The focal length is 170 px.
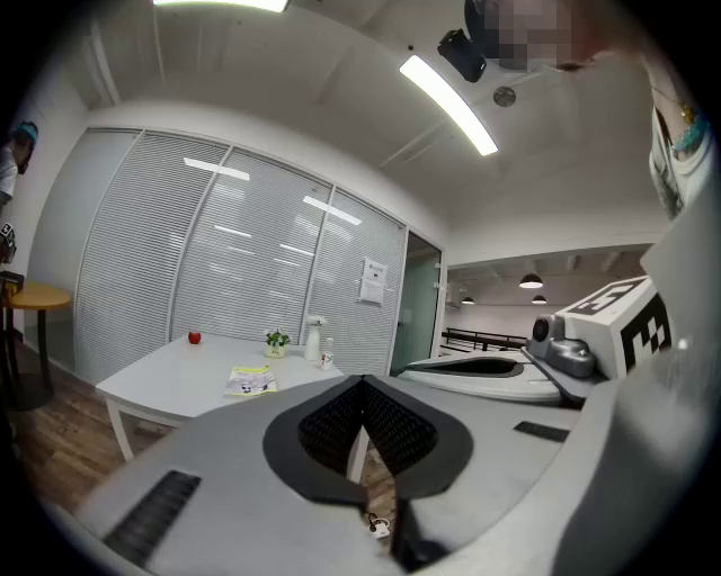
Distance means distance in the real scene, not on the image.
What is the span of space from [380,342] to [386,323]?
0.806 ft

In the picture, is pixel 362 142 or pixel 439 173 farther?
pixel 439 173

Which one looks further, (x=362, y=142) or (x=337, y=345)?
(x=362, y=142)

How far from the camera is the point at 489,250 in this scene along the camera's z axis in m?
2.21

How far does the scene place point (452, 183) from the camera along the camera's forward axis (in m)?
2.66

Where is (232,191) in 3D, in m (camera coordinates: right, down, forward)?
(-1.143, -0.865, 1.166)

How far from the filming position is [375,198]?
2.01 metres

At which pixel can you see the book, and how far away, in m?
(250, 383), 0.556 m

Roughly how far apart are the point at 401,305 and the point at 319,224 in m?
1.91

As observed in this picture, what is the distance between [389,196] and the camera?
7.030ft

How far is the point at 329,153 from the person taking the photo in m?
1.69

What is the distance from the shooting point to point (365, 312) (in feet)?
6.15

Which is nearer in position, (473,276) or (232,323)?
(232,323)

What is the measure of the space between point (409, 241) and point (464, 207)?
140.1cm

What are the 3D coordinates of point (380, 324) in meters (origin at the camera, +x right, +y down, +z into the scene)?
(0.217, 0.420, 1.973)

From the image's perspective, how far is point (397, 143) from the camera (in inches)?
80.37

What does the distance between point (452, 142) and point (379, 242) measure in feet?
6.43

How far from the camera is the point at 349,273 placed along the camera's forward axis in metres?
1.79
